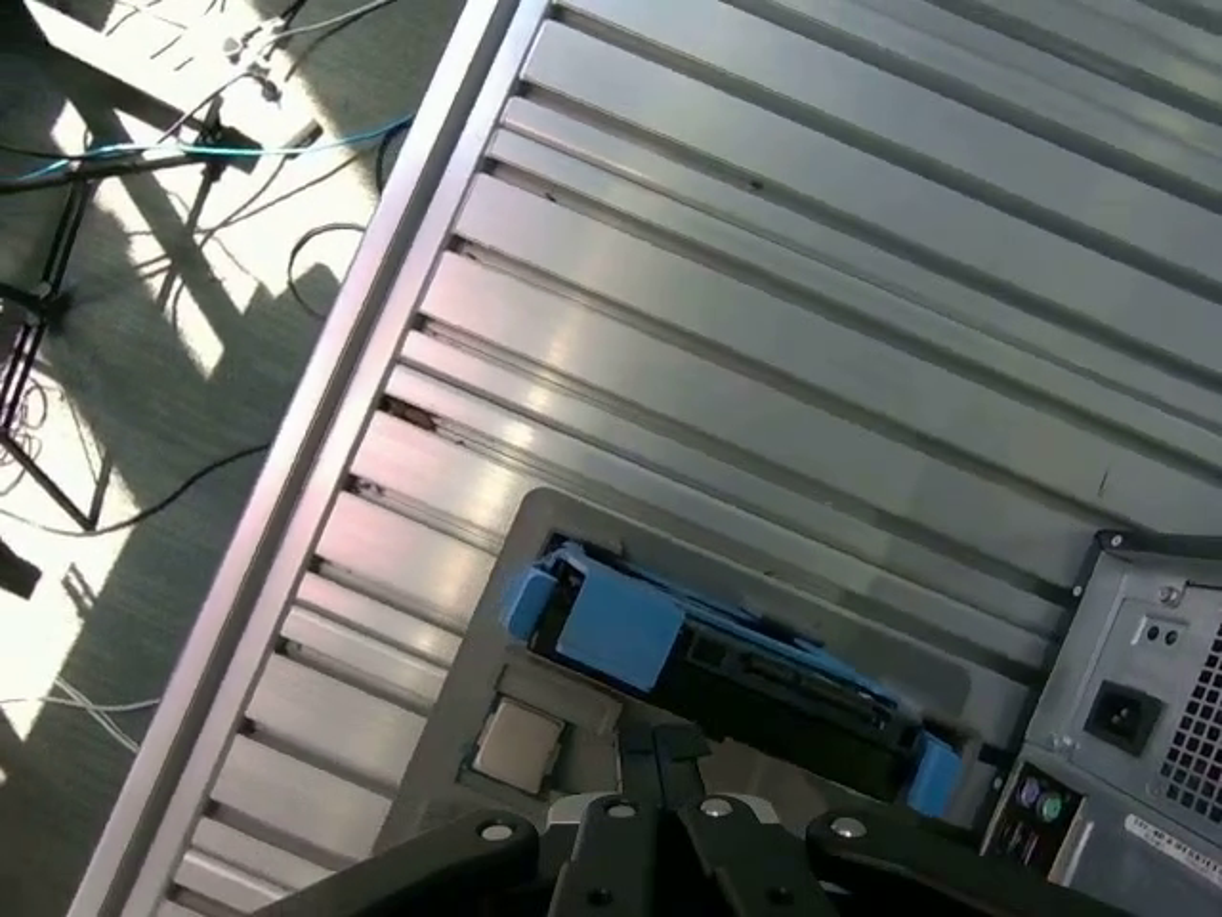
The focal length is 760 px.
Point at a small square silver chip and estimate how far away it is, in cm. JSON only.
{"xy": [518, 747], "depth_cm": 32.3}
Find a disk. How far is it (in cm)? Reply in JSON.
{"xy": [726, 660], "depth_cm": 19.0}
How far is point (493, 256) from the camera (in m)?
0.35
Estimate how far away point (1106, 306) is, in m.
0.35
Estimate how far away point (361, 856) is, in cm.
33.9
